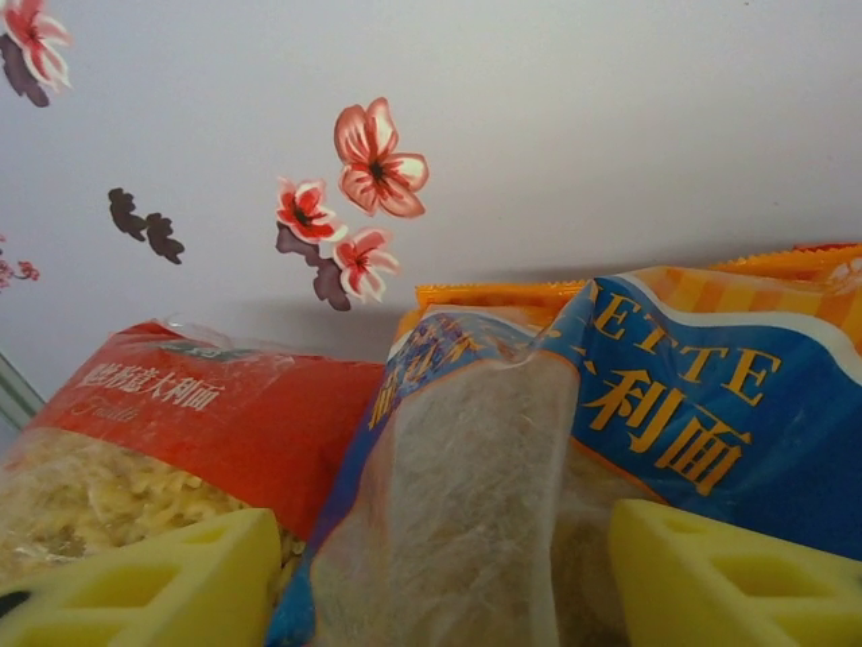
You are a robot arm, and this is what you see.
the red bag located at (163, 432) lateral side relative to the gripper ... left
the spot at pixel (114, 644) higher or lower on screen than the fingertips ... lower
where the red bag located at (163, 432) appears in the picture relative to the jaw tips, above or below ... above
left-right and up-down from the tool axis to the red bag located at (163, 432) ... left: 91 millimeters and down: 32 millimeters
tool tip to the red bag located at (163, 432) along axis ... 72 millimeters
